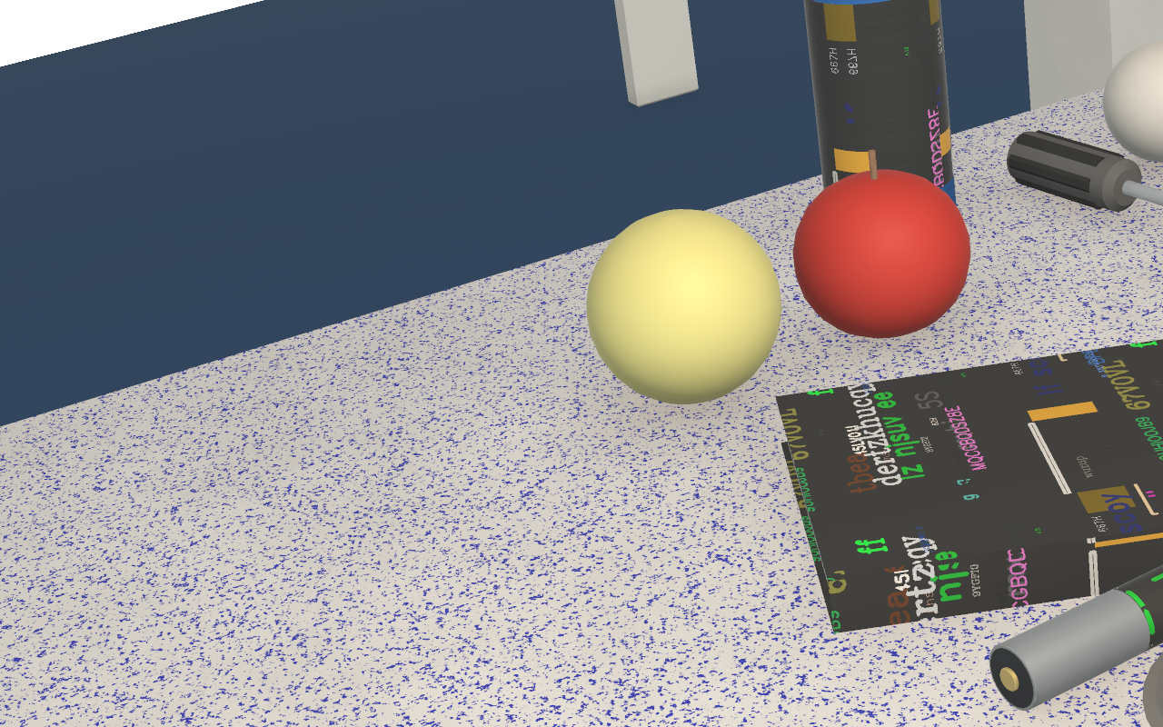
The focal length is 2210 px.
Q1. Measured from the camera, is the screwdriver at (1078, 172) farther than the ball at (683, 306)?
A1. yes

Q2. the depth at the battery at (1080, 642) in centimeters?
A2. 56.7 centimeters

Q3. What's the distance to the point at (545, 86) from the camera position in centimeters?
A3. 425.3 centimeters

